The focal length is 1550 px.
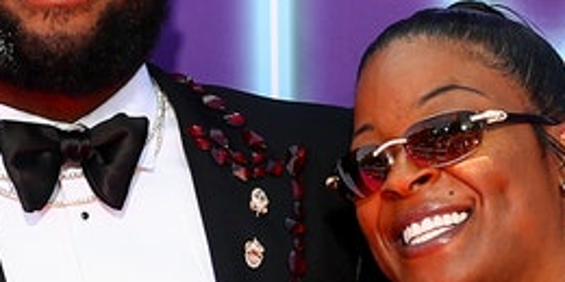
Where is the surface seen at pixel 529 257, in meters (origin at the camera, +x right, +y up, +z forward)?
(0.32, -0.15, 2.02)

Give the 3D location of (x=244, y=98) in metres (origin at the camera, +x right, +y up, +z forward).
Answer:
(-0.06, 0.07, 2.45)

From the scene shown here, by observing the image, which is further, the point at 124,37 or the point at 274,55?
the point at 274,55

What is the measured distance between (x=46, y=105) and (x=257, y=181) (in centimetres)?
34

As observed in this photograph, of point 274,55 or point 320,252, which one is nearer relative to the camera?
point 320,252

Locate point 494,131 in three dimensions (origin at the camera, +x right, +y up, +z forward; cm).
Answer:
(27, 1, 200)

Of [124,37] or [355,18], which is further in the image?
[355,18]

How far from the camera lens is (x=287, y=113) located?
2.44m

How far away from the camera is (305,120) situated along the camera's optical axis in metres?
2.43

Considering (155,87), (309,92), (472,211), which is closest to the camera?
(472,211)

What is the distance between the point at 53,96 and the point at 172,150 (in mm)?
197

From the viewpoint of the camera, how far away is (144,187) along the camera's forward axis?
7.56 ft

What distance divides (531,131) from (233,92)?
24.3 inches

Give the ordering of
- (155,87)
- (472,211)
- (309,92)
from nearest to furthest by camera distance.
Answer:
(472,211), (155,87), (309,92)

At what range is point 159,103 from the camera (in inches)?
95.3

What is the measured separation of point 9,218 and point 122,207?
0.53 feet

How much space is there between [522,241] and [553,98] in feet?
0.67

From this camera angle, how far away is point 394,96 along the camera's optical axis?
6.77 feet

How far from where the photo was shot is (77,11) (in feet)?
7.37

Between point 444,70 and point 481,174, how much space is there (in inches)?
6.1

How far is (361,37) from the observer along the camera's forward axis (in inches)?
113

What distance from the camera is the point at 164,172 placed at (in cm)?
233

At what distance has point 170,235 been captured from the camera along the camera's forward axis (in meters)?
2.26
